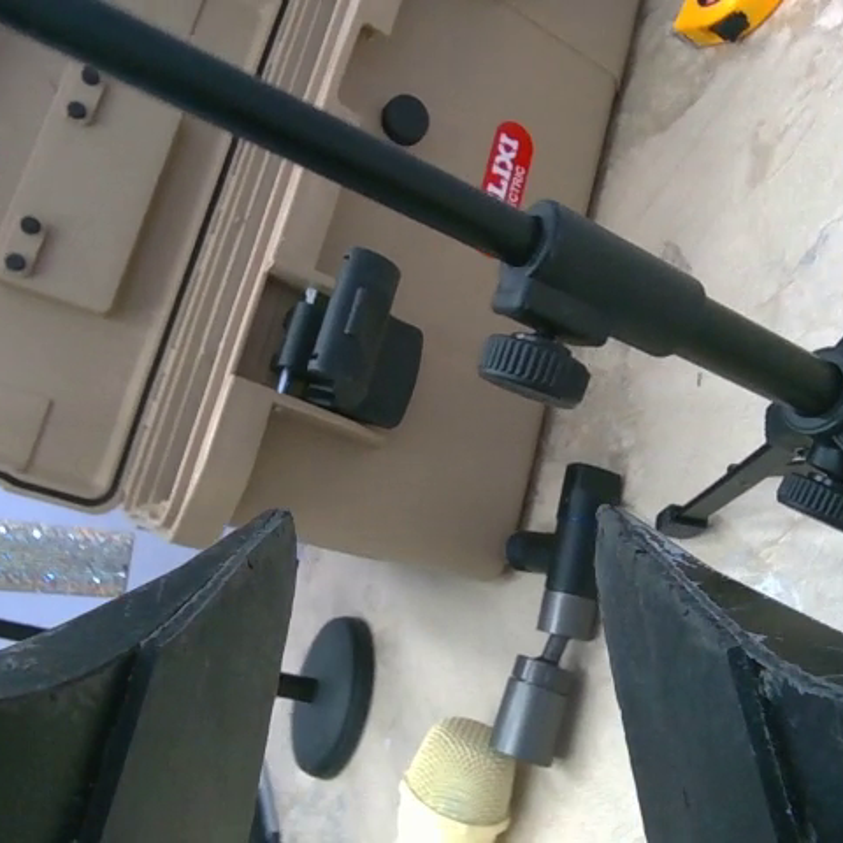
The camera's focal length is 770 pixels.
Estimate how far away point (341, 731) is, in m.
0.489
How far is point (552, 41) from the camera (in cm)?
42.6
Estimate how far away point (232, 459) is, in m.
0.303
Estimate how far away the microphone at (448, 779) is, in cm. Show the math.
True size ≈ 4.7 cm
Edge pixels: (403, 779), (511, 779)
Size in the image = 511 - 403 = 108 px
Distance = focal length · true size / size in the image = 770 · 4.7 / 108 = 33.5 cm
